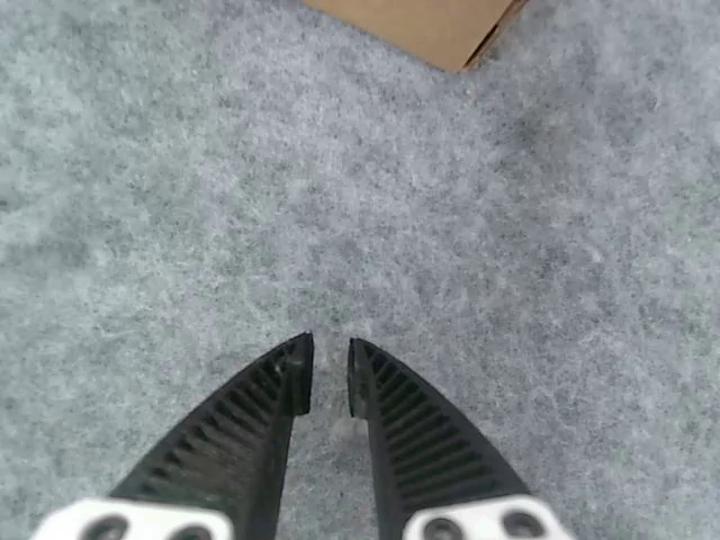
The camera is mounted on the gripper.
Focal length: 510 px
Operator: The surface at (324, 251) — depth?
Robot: about 14.1 cm
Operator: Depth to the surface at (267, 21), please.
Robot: about 14.5 cm
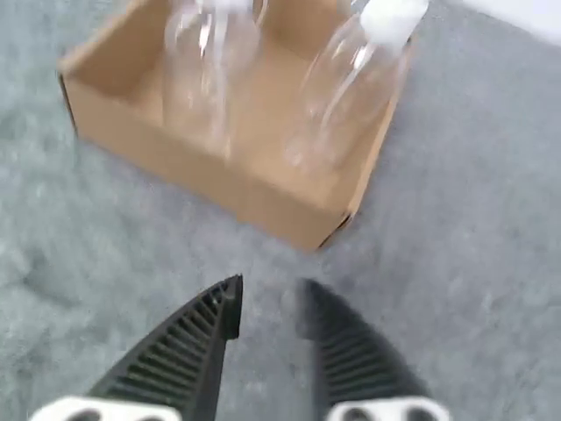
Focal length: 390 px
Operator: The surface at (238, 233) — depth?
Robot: about 22.4 cm
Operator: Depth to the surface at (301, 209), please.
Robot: about 19.7 cm
